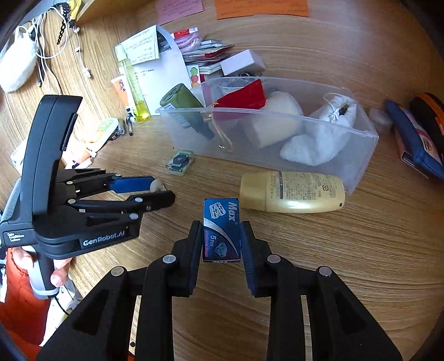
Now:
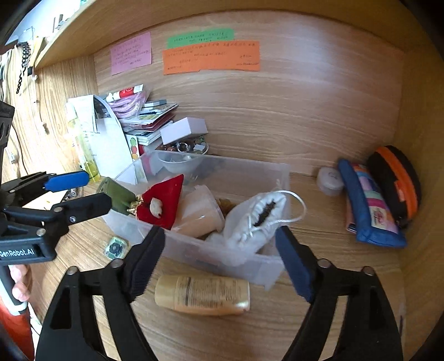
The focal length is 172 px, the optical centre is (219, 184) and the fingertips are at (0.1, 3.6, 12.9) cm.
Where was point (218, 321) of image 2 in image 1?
[311, 225]
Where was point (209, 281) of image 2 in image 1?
[301, 173]
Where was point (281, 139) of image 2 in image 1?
[332, 77]
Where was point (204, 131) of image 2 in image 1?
[262, 65]
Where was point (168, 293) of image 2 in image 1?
[258, 188]
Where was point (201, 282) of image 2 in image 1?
[293, 174]
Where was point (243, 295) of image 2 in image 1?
[339, 187]
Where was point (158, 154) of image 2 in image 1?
[220, 83]
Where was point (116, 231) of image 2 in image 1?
[179, 147]
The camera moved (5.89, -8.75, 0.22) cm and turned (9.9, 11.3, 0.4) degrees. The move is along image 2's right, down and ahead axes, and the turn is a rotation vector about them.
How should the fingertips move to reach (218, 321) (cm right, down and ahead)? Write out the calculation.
In image 1: (311, 225)
Lens distortion: too large to triangulate
Depth ~ 14.5 cm
Right of the camera ~ -0.1 cm
Down from the camera ~ 15.0 cm
Offset = (right, down, depth) - fingertips = (-0.1, 15.0, 14.5) - (0.1, 3.6, 12.9) = (-0.2, 11.4, 1.6) cm
Between the fingers? no
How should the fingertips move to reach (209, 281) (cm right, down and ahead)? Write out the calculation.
In image 1: (301, 173)
Lens distortion: too large to triangulate
Depth ~ 16.5 cm
Right of the camera ~ -1.1 cm
Down from the camera ~ 10.5 cm
Offset = (right, down, depth) - fingertips = (-1.1, 10.5, 16.5) - (0.1, 3.6, 12.9) = (-1.2, 6.9, 3.6) cm
Between the fingers? no
